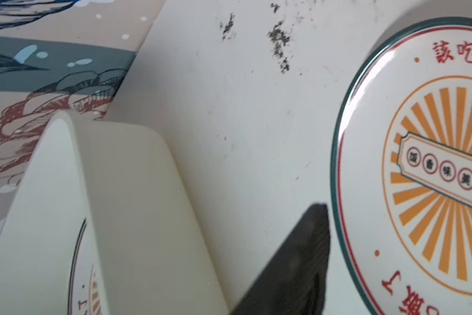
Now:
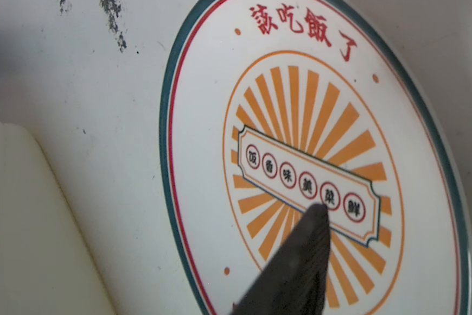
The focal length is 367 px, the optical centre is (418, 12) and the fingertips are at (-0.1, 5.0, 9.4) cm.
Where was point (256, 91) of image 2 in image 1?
[424, 106]
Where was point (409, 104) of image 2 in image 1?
out of view
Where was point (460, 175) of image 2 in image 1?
out of view
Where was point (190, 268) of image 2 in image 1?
[347, 250]
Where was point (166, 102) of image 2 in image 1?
[342, 113]
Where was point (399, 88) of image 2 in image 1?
out of view
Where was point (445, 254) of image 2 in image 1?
out of view
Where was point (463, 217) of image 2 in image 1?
out of view
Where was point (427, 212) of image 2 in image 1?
out of view
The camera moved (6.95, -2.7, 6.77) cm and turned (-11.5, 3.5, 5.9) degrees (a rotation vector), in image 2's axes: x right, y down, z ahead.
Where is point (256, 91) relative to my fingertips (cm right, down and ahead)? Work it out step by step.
In image 1: (424, 106)
Lens distortion: small
Without the rotation = (424, 106) rotated by (11.5, -3.5, -5.9) degrees = (407, 31)
Disparity in x = 407 - 256 = 151 px
Pixels from centre = 407 - 418 = -11 px
Depth = (focal length · move right - pixels from centre · move ahead) / disparity = (367 · 6.95 - (-11) · 6.77) / 151 = (2550.65 - (-74.47)) / 151 = 2625.12 / 151 = 17.4 cm
Right of the camera ≈ -7.7 cm
Down from the camera ≈ 3.5 cm
From the fingertips = (right, down, depth) - fingertips = (-7.7, 3.5, 17.4) - (-0.1, 5.0, 9.4) = (-7.6, -1.5, 8.0) cm
If I closed now, would that point be between the fingertips? no
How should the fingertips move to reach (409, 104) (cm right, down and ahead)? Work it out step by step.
In image 1: out of view, so can't triangulate
Depth by eye ≈ 12.6 cm
Right of the camera ≈ -0.3 cm
Down from the camera ≈ 3.0 cm
From the fingertips = (right, down, depth) - fingertips = (-0.3, 3.0, 12.6) - (-0.1, 5.0, 9.4) = (-0.2, -2.0, 3.2) cm
If I closed now, would that point be between the fingertips? no
